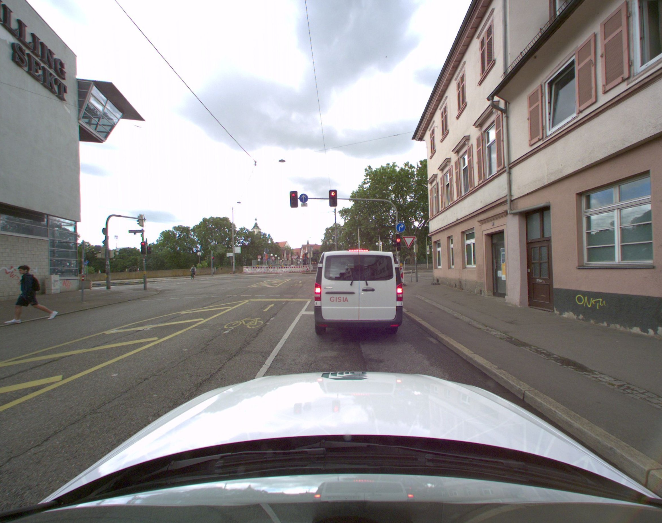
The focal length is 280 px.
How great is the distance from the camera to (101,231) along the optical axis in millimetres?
21479

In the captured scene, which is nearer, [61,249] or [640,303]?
[640,303]

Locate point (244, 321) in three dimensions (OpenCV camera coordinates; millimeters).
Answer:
(-2387, 1656, 7768)

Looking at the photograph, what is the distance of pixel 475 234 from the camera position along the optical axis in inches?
474

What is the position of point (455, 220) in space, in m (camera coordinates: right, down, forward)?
(6.50, -2.08, 14.15)

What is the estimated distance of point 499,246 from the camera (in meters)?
11.2

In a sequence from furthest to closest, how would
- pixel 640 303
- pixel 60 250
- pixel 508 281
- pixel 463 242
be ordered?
pixel 60 250
pixel 463 242
pixel 508 281
pixel 640 303

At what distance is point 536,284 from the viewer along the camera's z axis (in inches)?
331

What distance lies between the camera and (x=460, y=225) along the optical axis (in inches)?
544

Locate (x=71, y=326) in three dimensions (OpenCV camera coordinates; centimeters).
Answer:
(-708, 178, 777)

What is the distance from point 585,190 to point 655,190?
5.07ft

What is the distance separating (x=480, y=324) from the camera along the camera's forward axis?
672cm

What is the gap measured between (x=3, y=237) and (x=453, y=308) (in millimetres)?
21779

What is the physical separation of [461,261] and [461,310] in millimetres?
6193

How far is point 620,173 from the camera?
18.3 ft

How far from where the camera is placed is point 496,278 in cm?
1094

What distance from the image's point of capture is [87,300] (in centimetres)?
1420

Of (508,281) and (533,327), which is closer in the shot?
(533,327)

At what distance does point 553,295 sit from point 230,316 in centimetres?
937

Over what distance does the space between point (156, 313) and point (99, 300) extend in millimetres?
7428

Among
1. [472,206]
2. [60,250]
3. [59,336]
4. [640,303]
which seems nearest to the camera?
[640,303]

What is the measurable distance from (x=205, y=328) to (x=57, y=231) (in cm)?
1864

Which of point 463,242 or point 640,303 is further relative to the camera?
point 463,242
